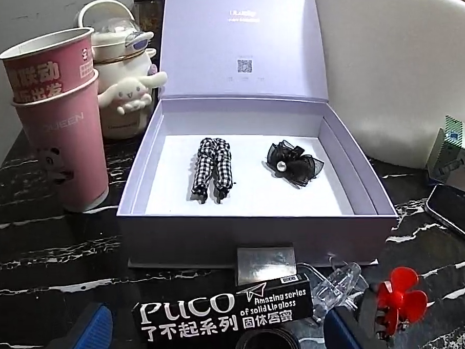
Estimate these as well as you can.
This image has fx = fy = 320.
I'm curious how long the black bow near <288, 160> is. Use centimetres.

Tip to tip, the black bow near <288, 160> measures about 6.2 centimeters.

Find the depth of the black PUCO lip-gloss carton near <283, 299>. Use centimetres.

The black PUCO lip-gloss carton near <283, 299> lies at roughly 19.1 centimeters from the camera.

